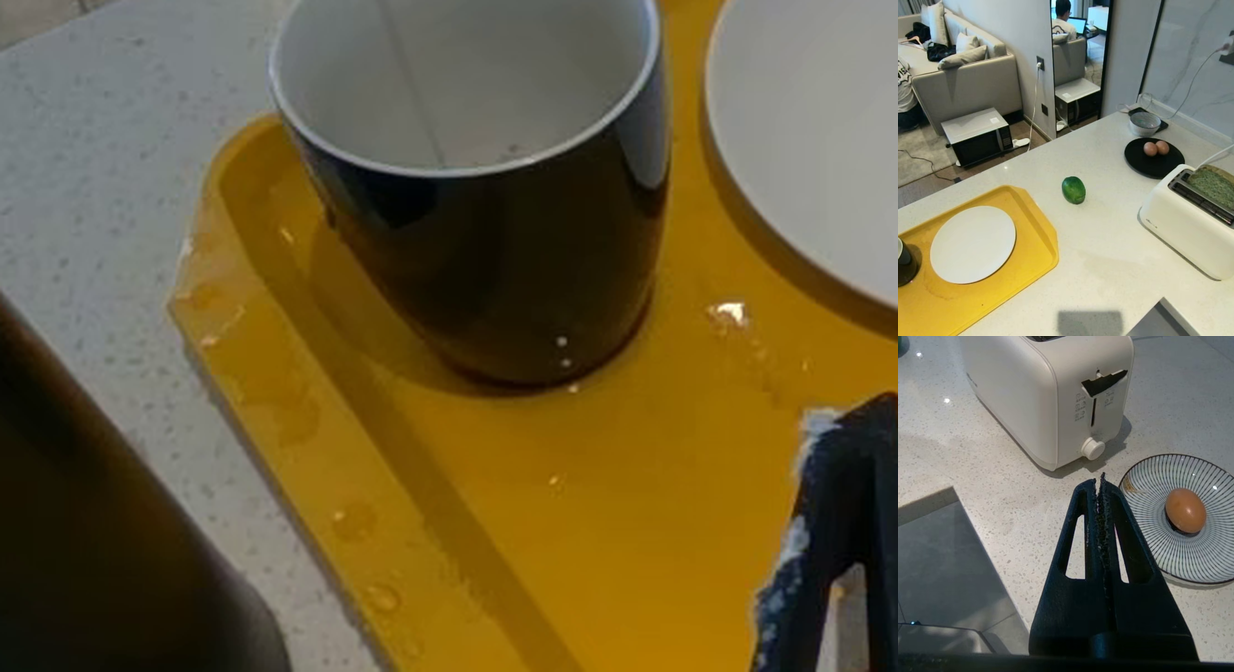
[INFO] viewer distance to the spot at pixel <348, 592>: 15.1 inches
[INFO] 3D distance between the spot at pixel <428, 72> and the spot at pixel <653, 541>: 5.4 inches
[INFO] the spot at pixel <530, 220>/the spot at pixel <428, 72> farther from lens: the spot at pixel <428, 72>
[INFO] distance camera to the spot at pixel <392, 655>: 13.3 inches
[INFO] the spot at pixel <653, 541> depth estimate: 14.6 inches
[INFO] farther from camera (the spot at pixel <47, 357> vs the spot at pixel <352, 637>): the spot at pixel <352, 637>
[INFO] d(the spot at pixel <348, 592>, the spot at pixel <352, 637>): 0.5 inches
